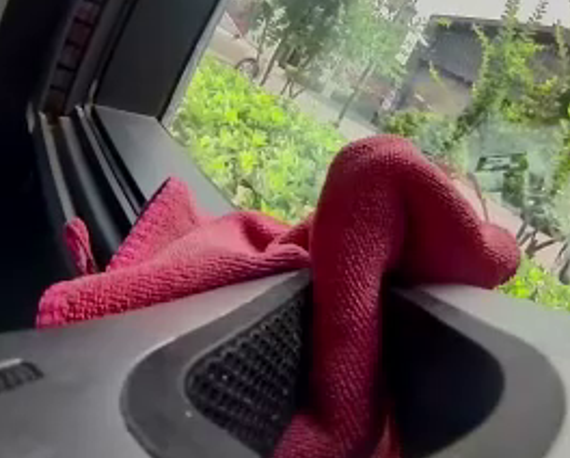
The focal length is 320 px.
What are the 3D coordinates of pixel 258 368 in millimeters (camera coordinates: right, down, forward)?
(-7, 36, 87)

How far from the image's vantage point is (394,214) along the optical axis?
96mm

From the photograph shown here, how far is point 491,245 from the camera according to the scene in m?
0.09

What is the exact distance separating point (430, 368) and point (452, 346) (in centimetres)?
1.4

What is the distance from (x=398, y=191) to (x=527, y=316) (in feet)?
0.16

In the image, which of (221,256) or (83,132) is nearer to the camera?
(221,256)

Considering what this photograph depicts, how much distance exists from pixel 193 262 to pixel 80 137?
13.5 centimetres

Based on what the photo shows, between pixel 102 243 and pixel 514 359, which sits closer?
pixel 514 359

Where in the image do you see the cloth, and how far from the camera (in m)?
(376, 214), 0.096 m

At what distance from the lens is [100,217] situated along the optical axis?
142 mm

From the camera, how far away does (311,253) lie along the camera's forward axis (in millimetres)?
105

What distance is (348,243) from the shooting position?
0.10 metres

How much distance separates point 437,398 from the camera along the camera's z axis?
0.08 meters

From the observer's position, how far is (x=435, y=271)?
0.319 feet

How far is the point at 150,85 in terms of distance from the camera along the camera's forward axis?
0.700ft

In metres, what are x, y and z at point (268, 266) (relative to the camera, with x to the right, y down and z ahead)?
(-0.005, 0.012, 0.106)

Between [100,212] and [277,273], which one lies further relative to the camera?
[100,212]
